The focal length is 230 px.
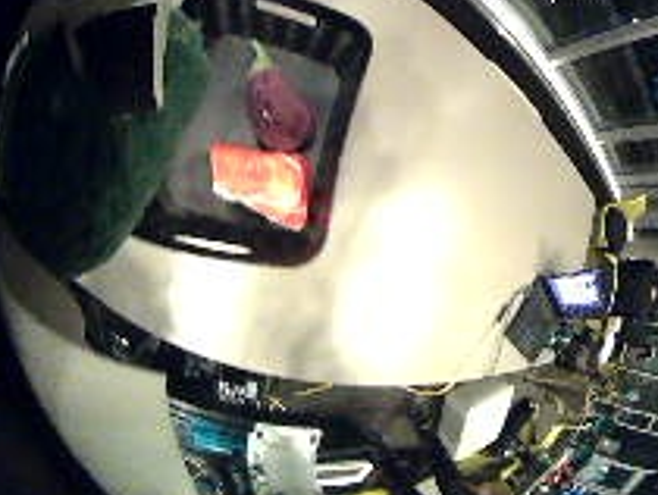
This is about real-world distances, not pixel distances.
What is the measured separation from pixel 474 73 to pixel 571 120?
1.772 meters

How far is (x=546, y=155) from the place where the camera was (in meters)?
0.543

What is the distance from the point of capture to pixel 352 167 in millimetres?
428

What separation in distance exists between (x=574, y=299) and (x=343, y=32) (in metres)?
1.096

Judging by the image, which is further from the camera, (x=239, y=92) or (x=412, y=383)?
(x=412, y=383)

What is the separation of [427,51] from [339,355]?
717mm

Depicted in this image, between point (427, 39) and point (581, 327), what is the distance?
357.2cm

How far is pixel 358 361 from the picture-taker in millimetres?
507

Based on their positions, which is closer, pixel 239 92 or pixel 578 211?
pixel 239 92

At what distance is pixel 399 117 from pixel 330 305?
0.406 m

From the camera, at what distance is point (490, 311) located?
0.585 metres

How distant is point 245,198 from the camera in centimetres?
35.0

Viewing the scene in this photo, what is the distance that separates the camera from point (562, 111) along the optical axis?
1023mm

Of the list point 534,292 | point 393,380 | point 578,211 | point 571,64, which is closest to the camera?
point 393,380

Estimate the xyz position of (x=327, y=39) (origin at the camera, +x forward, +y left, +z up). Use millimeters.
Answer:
(297, 30, 328)

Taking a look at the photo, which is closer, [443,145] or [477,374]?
[443,145]

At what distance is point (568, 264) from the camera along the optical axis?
0.686 metres

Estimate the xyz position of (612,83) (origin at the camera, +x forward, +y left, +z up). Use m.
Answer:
(0.891, -3.239, 1.868)

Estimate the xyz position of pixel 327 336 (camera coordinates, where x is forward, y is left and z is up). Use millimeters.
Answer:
(481, 10, -179)

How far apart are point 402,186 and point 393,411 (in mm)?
1580

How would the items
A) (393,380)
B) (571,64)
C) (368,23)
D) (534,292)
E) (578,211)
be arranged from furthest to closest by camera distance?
(571,64) > (578,211) > (534,292) > (393,380) > (368,23)

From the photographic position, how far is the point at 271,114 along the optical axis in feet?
0.987

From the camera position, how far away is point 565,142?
5.280ft
